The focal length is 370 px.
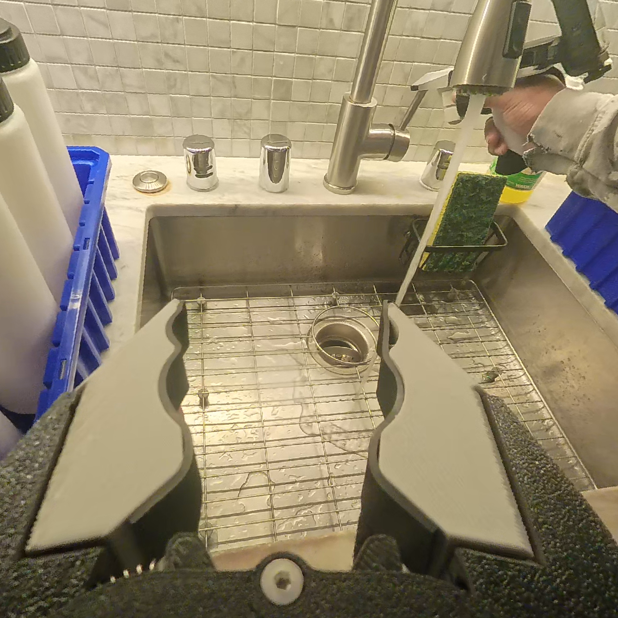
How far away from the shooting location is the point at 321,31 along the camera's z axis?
51.4 centimetres

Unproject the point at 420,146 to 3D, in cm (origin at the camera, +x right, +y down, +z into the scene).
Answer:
(18.3, -26.2, 66.4)

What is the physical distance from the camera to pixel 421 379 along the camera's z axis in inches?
3.78

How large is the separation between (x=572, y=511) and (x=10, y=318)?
0.281 meters

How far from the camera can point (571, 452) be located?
20.93 inches

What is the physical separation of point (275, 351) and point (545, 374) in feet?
1.368

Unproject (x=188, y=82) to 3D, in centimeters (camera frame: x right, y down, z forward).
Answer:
(-16.2, -29.5, 52.0)

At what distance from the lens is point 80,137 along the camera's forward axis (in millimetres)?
537

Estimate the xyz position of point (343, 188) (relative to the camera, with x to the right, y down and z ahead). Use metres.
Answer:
(0.049, -0.172, 0.580)

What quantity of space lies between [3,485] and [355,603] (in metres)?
0.065

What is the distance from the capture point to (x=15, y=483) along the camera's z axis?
0.063 m

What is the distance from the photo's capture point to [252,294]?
0.650 meters

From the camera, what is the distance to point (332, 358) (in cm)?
58.8

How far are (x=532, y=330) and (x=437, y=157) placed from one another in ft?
1.011

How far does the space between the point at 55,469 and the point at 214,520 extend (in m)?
0.412

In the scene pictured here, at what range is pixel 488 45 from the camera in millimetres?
277

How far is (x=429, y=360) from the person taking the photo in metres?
0.104
